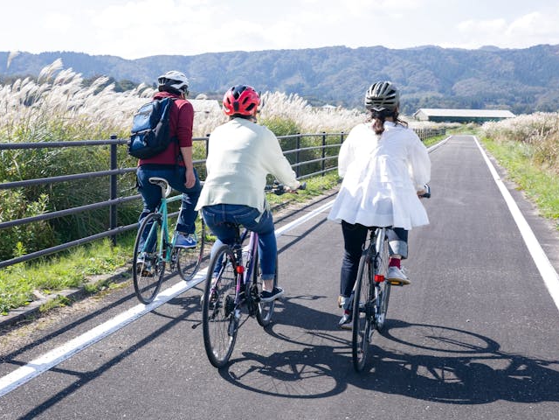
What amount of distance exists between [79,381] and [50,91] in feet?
20.2

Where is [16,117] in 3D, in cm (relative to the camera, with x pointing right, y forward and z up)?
(-358, 808, 125)

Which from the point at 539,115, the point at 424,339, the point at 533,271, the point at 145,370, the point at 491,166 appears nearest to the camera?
the point at 145,370

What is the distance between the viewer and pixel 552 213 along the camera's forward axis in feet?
37.7

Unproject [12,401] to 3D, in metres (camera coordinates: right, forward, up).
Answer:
(-1.54, 3.43, -1.10)

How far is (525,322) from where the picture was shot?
17.1 feet

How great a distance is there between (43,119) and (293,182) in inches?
201

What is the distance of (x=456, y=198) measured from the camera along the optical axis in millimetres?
13998

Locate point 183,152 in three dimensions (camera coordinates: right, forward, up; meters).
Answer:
(-0.88, 5.48, 0.52)

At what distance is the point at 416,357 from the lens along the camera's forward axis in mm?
4403

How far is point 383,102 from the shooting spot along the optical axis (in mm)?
4270

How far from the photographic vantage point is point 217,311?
403cm

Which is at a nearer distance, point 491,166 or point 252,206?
point 252,206

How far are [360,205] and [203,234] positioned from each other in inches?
115

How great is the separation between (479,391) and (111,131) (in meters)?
7.33

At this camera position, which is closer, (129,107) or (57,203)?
(57,203)

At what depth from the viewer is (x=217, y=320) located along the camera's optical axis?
401 cm

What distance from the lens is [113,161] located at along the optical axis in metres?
6.97

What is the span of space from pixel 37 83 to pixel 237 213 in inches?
252

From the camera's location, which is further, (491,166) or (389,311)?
(491,166)

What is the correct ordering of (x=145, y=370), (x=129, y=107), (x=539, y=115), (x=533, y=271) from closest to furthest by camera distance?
(x=145, y=370), (x=533, y=271), (x=129, y=107), (x=539, y=115)

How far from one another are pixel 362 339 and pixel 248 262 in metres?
1.00

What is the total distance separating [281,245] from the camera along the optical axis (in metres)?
8.11
